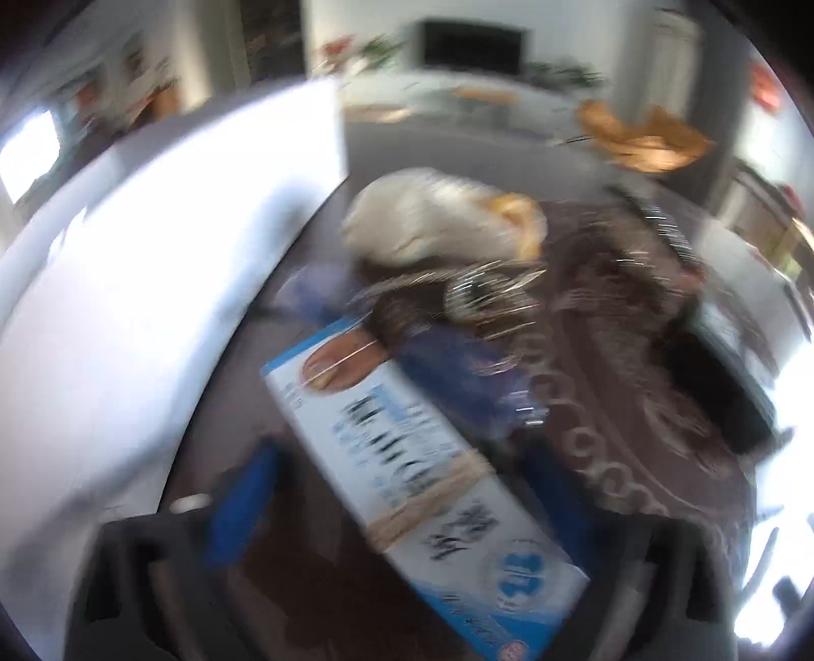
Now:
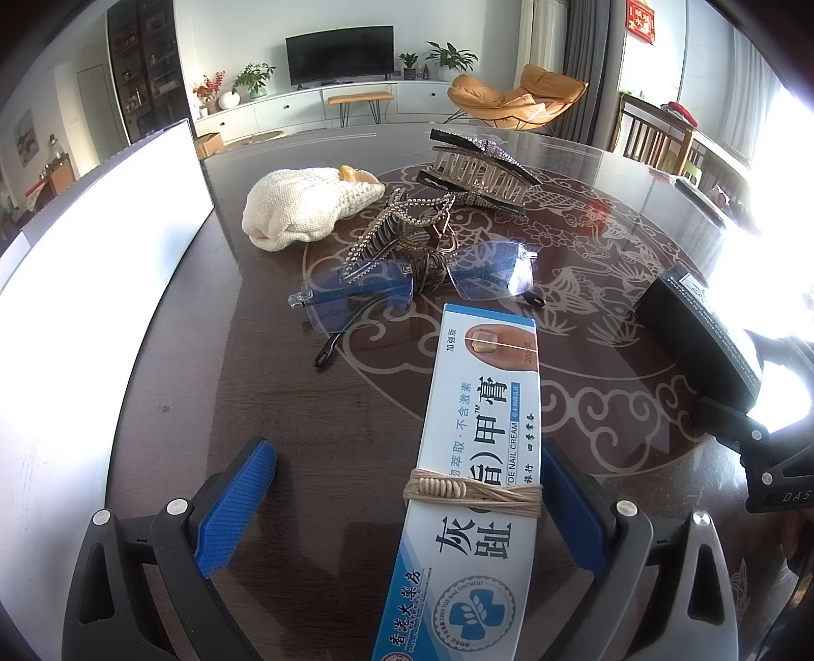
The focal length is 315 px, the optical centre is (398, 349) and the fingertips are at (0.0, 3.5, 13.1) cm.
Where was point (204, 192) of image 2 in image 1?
[337, 159]
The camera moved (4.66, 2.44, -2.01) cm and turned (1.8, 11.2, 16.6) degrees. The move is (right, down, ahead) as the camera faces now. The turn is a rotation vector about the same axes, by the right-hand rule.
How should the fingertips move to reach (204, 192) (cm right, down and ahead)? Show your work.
Same point in image 1: (337, 159)
Lens distortion: too large to triangulate
Depth ≈ 20.4 cm
Right of the camera ≈ -16.5 cm
Down from the camera ≈ -13.3 cm
From the fingertips = (right, down, depth) − fingertips = (-16.5, -13.3, 20.4) − (0.0, 3.5, 13.1) = (-16.5, -16.8, 7.3) cm
Would the fingertips close on that exact spot? no
